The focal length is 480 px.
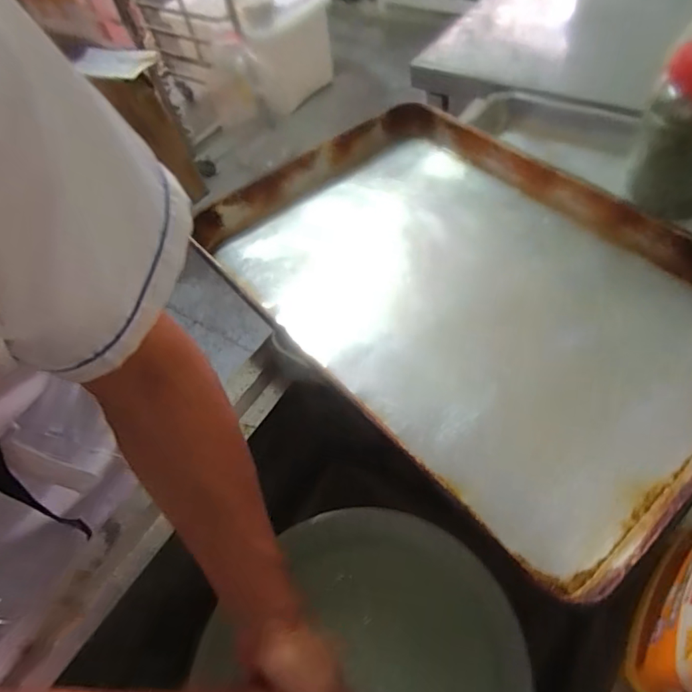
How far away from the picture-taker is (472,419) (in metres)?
0.453

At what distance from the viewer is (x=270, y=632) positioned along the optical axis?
1.293ft

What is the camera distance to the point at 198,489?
15.11 inches

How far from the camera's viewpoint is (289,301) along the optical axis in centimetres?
59.3

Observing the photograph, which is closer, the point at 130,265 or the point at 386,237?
the point at 130,265

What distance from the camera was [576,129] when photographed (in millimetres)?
814

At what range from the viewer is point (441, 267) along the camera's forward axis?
1.941 feet

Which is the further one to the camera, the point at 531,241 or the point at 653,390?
the point at 531,241

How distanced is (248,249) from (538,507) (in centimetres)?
47.3

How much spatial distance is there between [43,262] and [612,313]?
506 mm

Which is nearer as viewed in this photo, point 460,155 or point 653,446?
point 653,446

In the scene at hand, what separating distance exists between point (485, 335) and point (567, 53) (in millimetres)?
880

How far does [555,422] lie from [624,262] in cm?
24.2

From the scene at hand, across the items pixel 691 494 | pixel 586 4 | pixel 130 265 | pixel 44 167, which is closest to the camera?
pixel 44 167

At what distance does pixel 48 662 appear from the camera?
0.455 m

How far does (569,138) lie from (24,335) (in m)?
0.858

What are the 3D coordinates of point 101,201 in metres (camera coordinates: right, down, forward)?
(-0.131, -0.078, 0.281)

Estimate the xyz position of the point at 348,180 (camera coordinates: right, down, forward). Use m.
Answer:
(0.006, -0.242, 0.724)

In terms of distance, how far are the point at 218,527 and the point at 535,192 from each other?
0.567m

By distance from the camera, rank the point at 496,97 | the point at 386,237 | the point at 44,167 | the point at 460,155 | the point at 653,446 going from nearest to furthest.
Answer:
the point at 44,167 < the point at 653,446 < the point at 386,237 < the point at 460,155 < the point at 496,97

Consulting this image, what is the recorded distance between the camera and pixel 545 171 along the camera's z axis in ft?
2.064

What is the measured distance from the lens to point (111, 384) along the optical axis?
34.8cm

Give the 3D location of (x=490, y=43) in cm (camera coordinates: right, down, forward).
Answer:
(32.1, -66.0, 106.3)
